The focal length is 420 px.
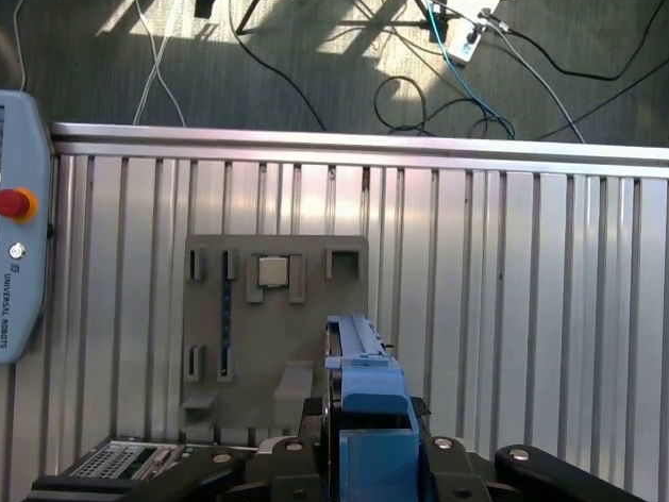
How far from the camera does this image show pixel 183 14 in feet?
4.401

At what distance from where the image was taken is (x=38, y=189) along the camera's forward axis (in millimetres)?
451

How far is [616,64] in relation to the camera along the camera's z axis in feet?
4.489

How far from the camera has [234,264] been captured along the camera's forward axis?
469mm

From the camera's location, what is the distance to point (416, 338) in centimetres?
48.7

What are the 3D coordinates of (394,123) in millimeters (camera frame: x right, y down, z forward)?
(189, -403, 1342)

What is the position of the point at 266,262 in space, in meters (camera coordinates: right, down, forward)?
(-0.075, 0.012, 0.467)

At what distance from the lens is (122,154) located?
1.598 feet

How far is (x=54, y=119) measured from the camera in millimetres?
1327

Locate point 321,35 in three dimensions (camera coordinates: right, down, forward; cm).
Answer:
(-4.1, -68.6, 134.2)

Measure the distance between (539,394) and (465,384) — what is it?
89 millimetres

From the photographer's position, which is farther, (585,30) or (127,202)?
(585,30)

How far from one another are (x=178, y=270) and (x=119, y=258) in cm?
7.1

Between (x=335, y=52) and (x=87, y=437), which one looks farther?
(x=335, y=52)

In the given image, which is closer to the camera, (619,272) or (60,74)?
(619,272)

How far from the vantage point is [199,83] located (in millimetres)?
1336

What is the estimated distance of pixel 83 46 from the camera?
133.7 centimetres

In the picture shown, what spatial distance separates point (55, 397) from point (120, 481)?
19.2 cm

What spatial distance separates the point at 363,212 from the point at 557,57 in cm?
125.2

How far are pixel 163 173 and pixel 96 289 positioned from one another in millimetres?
155

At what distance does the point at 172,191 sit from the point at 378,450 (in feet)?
1.451
